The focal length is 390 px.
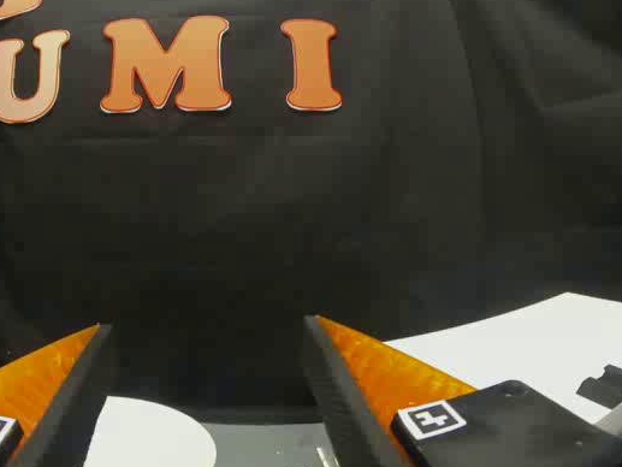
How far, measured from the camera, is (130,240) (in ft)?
3.685

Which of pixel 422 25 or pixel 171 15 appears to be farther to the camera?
pixel 422 25

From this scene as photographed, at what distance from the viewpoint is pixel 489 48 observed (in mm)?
1150

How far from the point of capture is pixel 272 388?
132.9 centimetres

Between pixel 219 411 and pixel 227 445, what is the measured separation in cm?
20.2

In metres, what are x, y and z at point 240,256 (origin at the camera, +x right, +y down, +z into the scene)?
(-0.211, 0.083, 1.179)

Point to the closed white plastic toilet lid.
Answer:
(140, 454)

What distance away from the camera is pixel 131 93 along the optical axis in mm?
1019

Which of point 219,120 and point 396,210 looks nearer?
point 219,120

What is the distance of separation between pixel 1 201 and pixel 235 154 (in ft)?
2.767

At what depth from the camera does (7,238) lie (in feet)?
3.544

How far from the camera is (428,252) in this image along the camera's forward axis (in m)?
1.273

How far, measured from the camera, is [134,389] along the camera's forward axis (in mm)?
1268

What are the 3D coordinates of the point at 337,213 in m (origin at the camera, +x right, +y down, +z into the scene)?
(0.081, -0.066, 1.197)

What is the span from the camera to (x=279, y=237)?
1.183m

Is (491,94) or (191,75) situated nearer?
(191,75)

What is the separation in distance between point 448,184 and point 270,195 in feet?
1.917

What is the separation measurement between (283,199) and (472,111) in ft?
2.407
